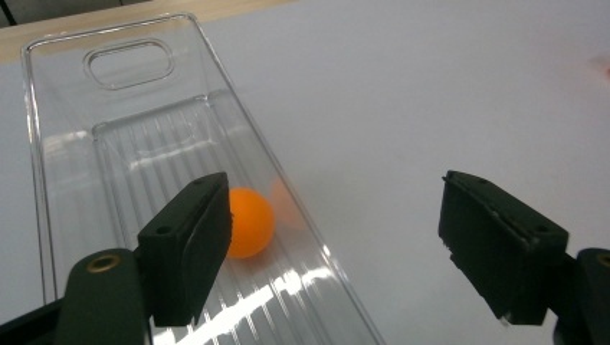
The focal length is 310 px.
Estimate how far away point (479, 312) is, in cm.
19.0
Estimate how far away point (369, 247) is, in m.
0.207
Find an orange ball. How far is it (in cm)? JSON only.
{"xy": [251, 207], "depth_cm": 17.4}
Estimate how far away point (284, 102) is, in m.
0.272
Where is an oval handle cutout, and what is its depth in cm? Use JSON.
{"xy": [125, 65], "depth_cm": 27.9}
